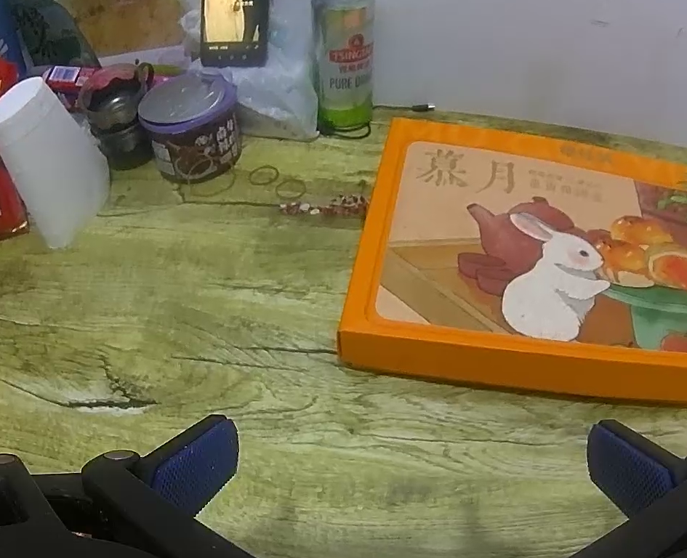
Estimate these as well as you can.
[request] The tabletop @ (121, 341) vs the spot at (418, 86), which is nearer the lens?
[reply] The tabletop @ (121, 341)
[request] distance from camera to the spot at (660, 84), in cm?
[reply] Roughly 52.8 centimeters
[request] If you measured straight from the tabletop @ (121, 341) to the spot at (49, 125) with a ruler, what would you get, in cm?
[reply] Roughly 21.3 centimeters
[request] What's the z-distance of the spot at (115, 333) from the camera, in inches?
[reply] Roughly 17.2 inches
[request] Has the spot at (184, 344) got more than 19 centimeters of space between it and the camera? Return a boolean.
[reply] True
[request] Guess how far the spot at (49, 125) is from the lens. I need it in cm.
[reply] Roughly 44.2 centimeters
